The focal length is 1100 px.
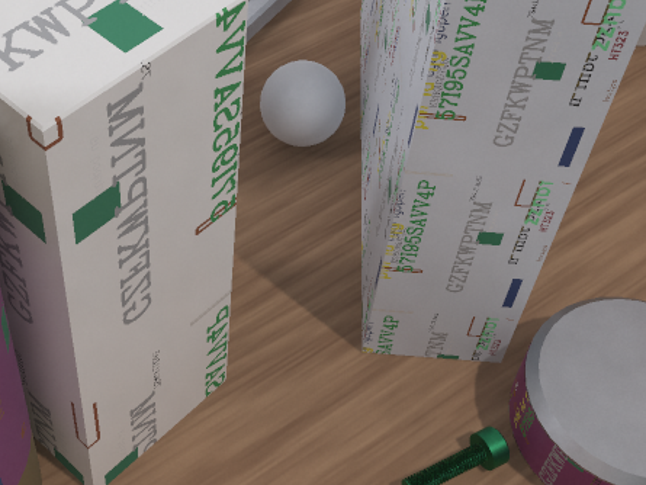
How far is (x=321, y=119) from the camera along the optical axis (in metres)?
0.50

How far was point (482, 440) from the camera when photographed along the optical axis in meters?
0.42

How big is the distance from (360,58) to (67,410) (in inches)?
10.65

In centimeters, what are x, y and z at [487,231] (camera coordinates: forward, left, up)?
(39.3, -5.7, 0.4)

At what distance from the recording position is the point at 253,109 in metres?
0.54

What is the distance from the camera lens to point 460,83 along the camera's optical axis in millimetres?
337

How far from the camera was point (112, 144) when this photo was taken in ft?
0.91

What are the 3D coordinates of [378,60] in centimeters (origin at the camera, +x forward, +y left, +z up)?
(48.0, -2.4, 7.9)

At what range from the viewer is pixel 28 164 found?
0.27 m

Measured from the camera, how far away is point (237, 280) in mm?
473

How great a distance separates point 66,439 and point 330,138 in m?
0.21

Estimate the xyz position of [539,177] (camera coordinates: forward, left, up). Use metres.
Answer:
(0.370, -0.071, 0.021)

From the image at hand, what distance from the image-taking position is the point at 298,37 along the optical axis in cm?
57.3

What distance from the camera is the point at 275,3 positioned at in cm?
57.1
